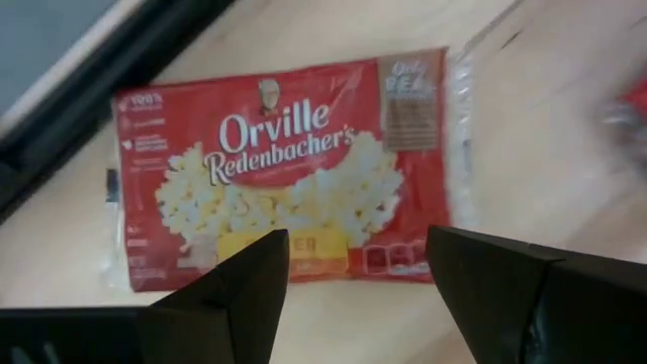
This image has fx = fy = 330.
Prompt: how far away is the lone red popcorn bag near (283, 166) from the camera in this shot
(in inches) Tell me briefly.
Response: Along the camera's viewing axis, the lone red popcorn bag near (283, 166) is 6.8 in out.

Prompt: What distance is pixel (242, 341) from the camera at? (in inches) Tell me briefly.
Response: From where the picture was taken, pixel (242, 341) is about 2.8 in away.

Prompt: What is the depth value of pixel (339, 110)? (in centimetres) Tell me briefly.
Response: Relative to the camera, pixel (339, 110) sits at a depth of 16.7 cm.

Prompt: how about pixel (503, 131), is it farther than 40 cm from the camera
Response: No.

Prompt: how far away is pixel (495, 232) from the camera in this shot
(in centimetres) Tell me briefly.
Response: Pixel (495, 232) appears at a camera distance of 18.6 cm.

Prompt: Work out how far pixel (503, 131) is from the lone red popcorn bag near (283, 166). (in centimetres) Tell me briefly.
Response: From pixel (503, 131) to the lone red popcorn bag near (283, 166) it is 12.7 cm.

